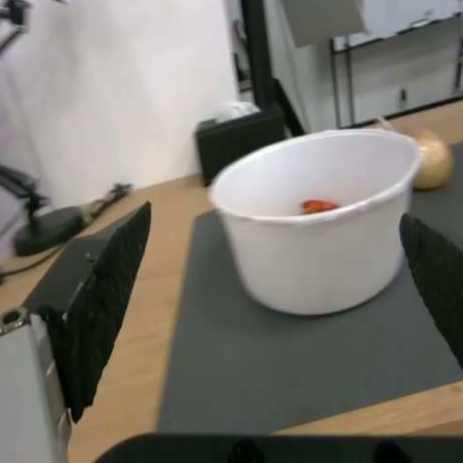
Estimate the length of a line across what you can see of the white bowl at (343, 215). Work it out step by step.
Real span ≈ 17.6 cm
Endpoints: (232, 250), (409, 196)
Span in pixels = √((409 - 232)² + (250 - 196)²) = 185 px
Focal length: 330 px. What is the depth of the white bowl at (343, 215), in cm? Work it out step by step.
Distance from the camera = focal length × real span / span in pixels = 330 × 17.6 / 185 = 31.4 cm
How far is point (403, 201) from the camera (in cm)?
29.4
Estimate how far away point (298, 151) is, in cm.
46.5
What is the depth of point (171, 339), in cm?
34.5
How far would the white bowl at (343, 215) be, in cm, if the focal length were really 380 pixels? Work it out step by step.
Distance from the camera = focal length × real span / span in pixels = 380 × 17.6 / 185 = 36.2 cm
